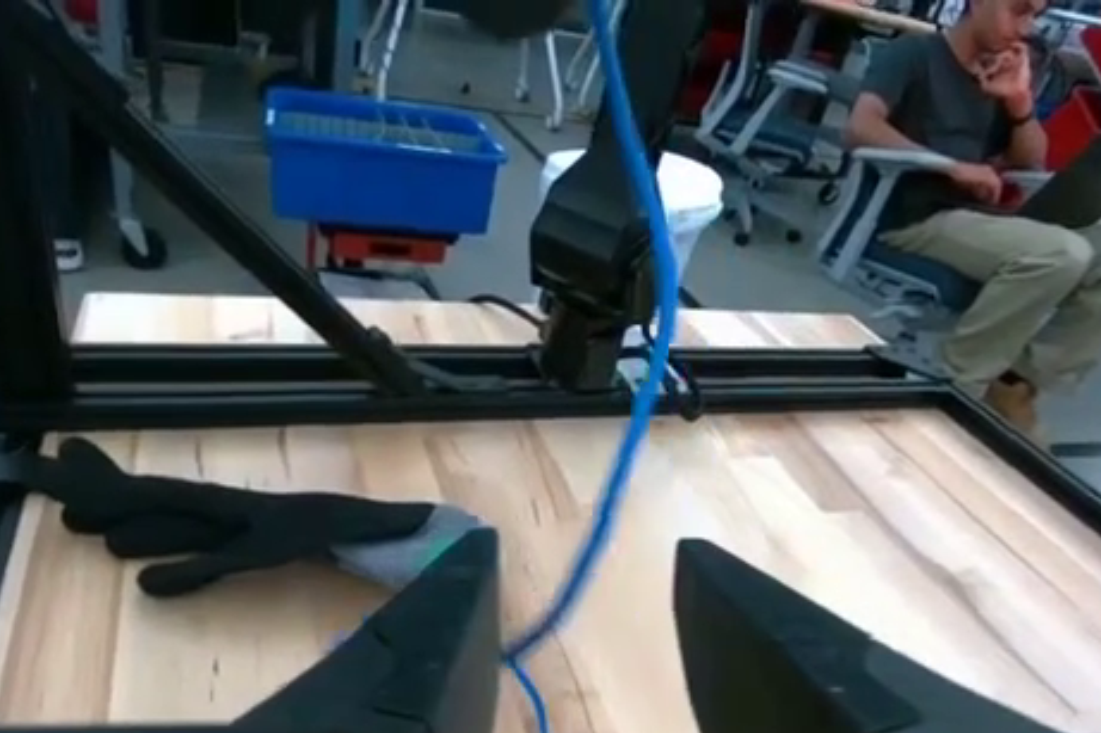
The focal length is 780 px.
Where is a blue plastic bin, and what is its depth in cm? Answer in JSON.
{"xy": [385, 165], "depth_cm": 178.9}
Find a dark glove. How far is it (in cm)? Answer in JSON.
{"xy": [247, 528], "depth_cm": 38.9}
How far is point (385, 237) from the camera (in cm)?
197.3
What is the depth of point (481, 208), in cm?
190.3
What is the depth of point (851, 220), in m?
2.13
